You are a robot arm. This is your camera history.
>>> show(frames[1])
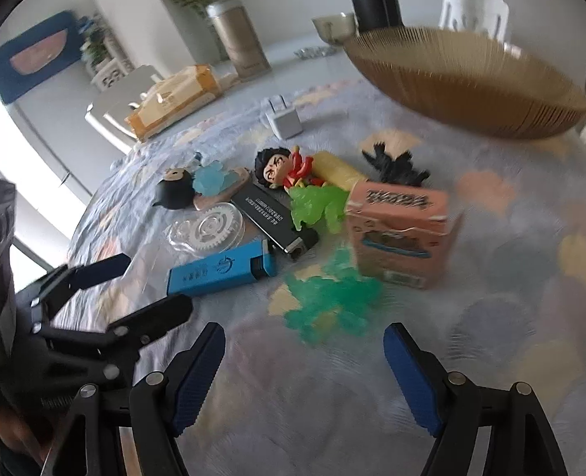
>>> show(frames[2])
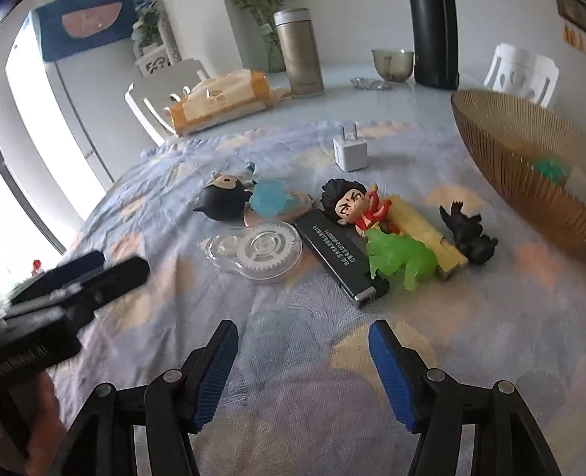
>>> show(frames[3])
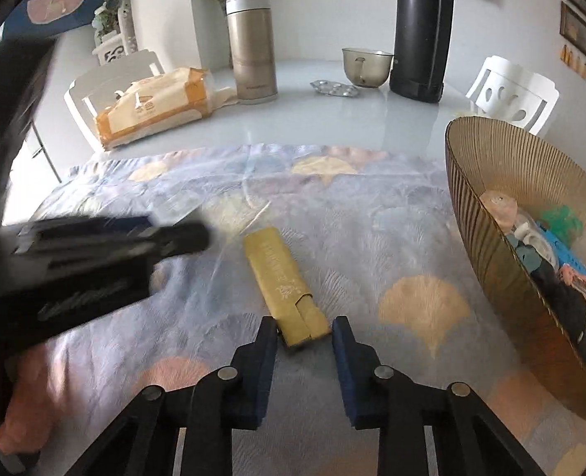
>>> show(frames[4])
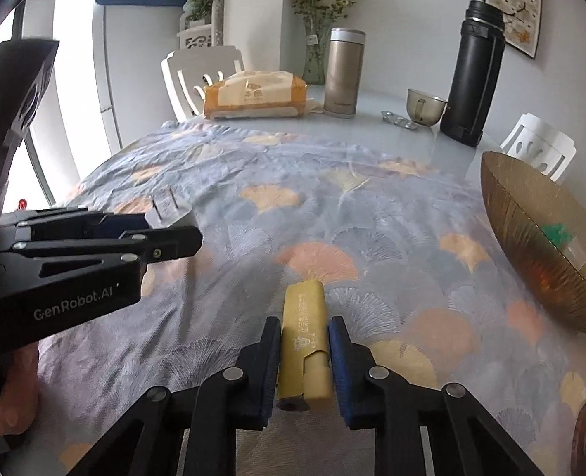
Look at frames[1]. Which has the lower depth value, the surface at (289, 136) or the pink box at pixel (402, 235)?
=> the pink box at pixel (402, 235)
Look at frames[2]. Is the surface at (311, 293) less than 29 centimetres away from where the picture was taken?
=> yes
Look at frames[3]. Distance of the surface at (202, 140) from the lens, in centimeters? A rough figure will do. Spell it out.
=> twenty-nine centimetres
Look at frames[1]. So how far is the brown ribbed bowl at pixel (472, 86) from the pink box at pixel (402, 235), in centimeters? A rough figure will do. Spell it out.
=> twelve centimetres
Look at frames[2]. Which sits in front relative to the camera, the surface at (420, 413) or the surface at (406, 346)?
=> the surface at (420, 413)
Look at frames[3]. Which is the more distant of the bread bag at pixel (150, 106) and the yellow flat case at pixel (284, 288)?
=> the bread bag
